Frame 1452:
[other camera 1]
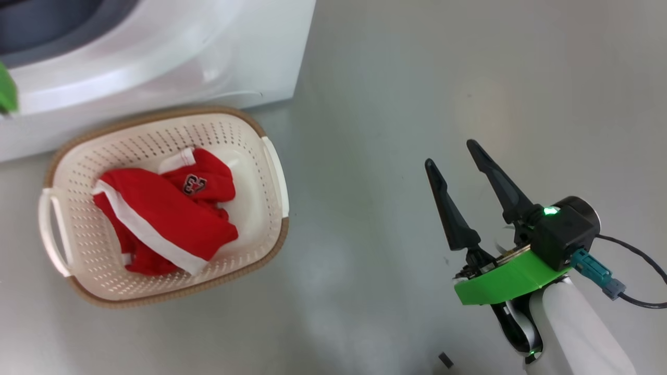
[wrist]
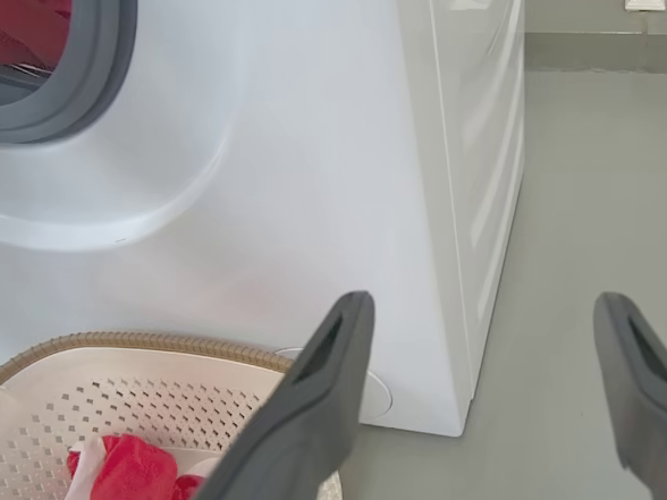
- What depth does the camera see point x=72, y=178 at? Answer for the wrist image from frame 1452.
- 16.1in
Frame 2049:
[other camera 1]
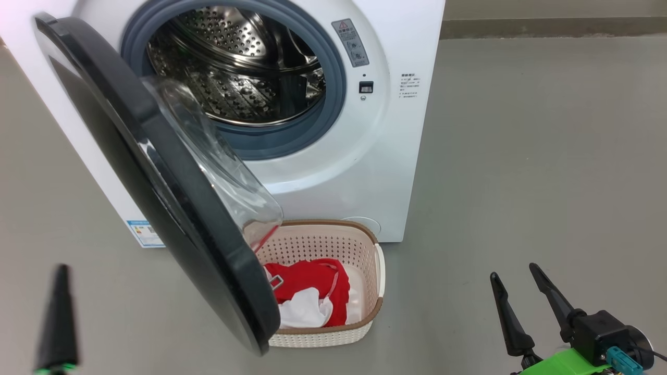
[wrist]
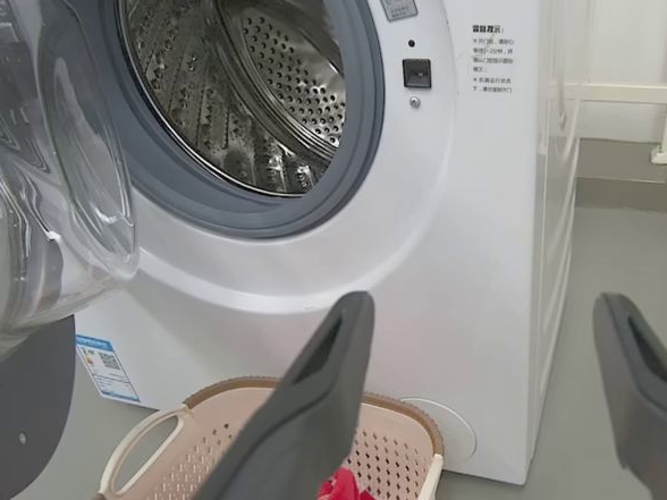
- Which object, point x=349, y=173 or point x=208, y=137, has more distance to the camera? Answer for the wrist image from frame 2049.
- point x=208, y=137
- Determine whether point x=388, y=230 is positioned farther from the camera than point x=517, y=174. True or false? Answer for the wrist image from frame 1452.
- false
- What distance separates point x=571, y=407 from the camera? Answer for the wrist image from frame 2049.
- 25.9in
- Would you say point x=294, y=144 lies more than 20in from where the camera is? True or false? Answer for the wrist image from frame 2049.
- true
